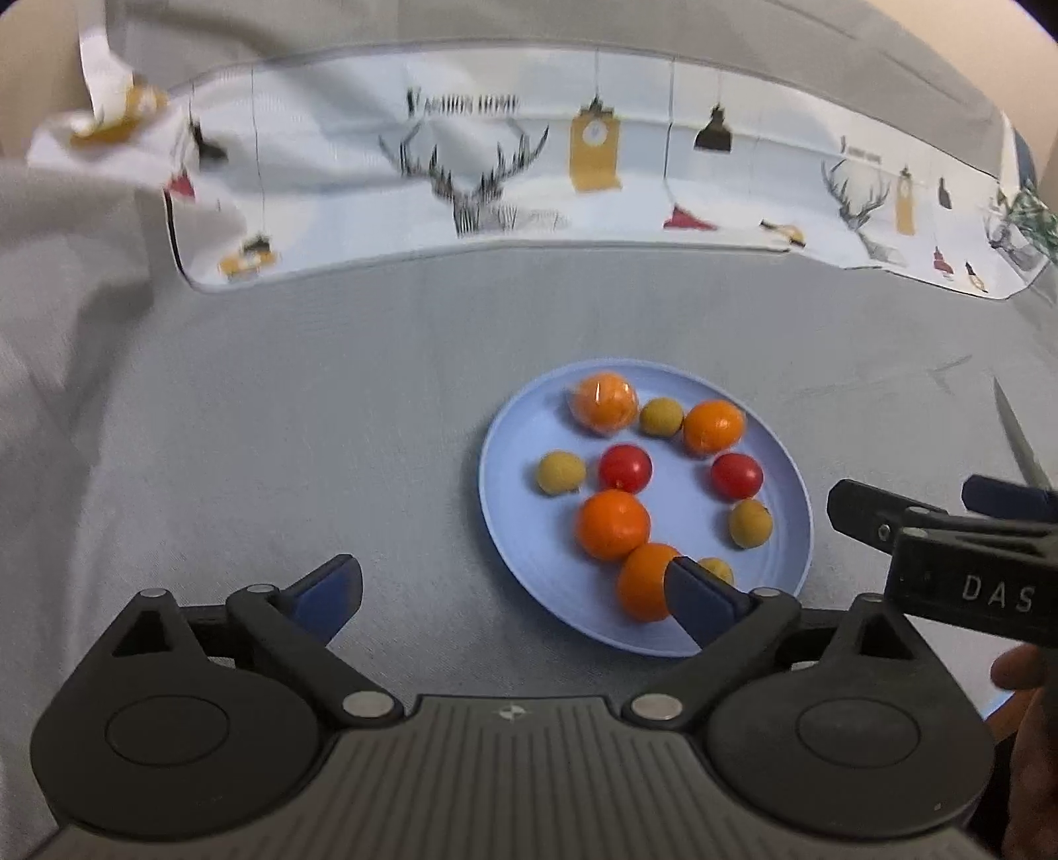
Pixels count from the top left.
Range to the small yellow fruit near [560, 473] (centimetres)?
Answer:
26.7 centimetres
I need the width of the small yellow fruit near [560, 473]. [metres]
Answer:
0.028 metres
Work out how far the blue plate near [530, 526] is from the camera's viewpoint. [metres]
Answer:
0.263 metres
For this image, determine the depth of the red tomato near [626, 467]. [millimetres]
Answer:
266 millimetres
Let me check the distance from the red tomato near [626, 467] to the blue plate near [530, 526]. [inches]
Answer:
2.4 inches
